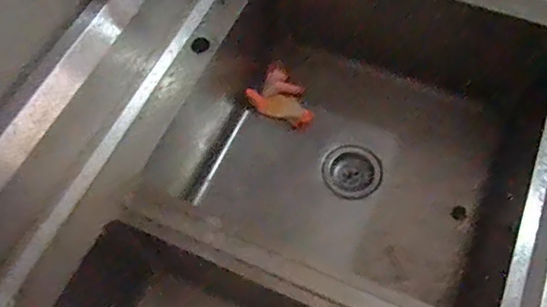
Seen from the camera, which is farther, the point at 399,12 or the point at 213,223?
the point at 399,12

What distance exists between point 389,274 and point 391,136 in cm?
25.7

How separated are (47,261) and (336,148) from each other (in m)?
0.523

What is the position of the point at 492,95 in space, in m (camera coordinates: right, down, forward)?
(0.351, -0.093, 0.809)

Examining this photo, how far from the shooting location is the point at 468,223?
2.824 feet

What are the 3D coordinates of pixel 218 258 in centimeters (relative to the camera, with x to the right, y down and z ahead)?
(-6.7, 12.8, 61.6)

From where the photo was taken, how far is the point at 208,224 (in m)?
0.636

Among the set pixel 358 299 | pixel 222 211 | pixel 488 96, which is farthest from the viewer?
pixel 222 211

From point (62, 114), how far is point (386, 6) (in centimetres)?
56.6

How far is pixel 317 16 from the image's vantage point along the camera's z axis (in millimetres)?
967

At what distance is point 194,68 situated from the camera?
2.589 feet

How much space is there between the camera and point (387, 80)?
944mm

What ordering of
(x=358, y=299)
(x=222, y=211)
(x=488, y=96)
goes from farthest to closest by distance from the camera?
(x=222, y=211), (x=488, y=96), (x=358, y=299)

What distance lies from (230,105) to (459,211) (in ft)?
1.489

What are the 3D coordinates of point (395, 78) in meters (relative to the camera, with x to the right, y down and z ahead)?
(0.226, -0.138, 0.933)

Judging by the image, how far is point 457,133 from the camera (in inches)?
34.51

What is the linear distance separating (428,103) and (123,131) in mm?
527

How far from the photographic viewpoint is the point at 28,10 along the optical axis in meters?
0.577

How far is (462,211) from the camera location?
0.883 meters

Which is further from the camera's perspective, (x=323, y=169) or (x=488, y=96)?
(x=323, y=169)

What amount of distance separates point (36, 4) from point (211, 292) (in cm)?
49.0

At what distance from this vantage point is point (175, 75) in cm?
77.6
